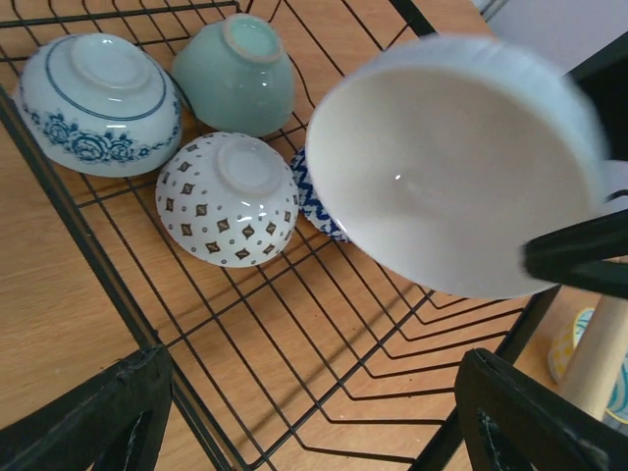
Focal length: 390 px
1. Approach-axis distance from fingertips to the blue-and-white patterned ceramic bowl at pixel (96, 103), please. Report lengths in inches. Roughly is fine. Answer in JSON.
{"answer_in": 8}
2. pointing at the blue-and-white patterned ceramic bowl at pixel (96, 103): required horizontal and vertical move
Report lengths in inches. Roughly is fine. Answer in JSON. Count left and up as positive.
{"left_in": 6, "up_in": 2}
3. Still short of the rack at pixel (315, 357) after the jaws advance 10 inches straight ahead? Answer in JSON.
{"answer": false}
